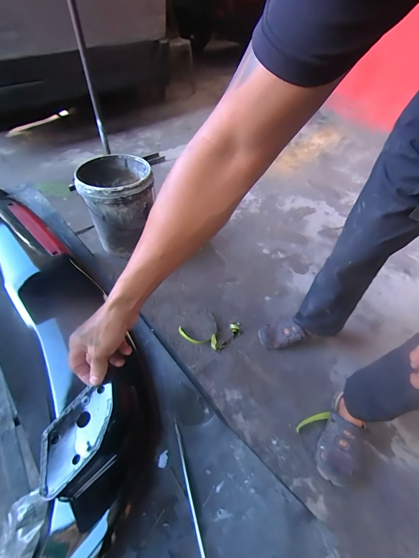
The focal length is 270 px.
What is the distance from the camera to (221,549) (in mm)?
347

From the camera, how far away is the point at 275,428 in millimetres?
792

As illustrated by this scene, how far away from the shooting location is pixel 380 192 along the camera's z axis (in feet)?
1.71

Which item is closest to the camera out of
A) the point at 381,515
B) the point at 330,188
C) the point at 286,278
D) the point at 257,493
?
the point at 257,493

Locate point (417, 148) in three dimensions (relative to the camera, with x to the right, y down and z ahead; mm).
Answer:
(357, -225, 455)

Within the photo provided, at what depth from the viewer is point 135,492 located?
0.39 m

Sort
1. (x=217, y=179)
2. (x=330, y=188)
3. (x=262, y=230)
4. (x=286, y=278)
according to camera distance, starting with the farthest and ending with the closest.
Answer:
(x=330, y=188)
(x=262, y=230)
(x=286, y=278)
(x=217, y=179)

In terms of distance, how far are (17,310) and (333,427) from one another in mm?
871

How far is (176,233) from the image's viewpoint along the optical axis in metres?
0.32

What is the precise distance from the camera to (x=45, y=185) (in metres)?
1.42

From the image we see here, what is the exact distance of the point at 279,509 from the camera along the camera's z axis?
1.206 feet

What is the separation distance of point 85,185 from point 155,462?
0.92m

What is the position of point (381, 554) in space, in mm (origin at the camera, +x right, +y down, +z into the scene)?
(405, 649, 624)

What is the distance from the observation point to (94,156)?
1850mm

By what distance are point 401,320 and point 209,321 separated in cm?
75.2

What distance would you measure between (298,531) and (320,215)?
4.681 feet

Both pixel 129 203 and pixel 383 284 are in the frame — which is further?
pixel 383 284

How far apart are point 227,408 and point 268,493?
476mm

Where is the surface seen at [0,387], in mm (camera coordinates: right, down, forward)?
(-384, 199, 488)

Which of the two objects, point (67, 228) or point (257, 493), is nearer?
point (257, 493)

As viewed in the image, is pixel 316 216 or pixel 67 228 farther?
pixel 316 216

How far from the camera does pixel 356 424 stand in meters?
0.76
